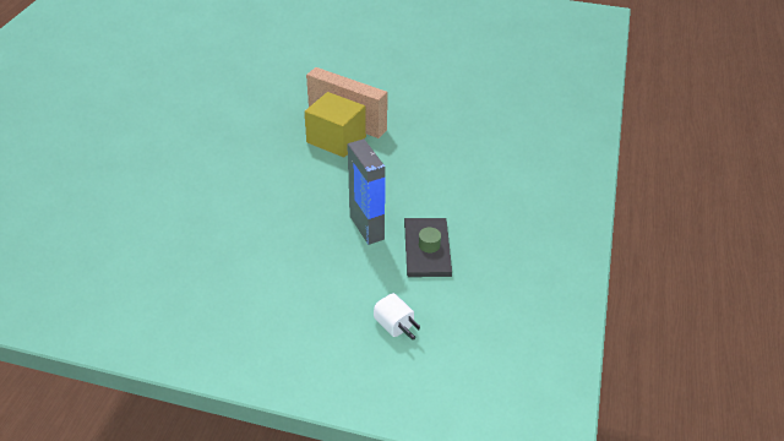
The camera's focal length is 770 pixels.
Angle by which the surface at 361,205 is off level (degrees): 90
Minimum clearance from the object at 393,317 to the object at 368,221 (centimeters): 9.4
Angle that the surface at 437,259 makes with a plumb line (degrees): 89
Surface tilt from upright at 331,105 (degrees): 90
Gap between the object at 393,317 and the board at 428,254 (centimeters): 4.5
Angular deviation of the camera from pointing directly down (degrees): 46
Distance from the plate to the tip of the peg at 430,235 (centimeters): 1.5
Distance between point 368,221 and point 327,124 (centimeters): 17.2
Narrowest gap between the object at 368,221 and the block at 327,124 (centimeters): 10.2
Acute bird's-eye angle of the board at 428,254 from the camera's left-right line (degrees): 89
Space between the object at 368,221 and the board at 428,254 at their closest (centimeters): 2.3
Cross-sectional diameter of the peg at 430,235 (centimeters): 2.4
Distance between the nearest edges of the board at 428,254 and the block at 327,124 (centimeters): 13.7
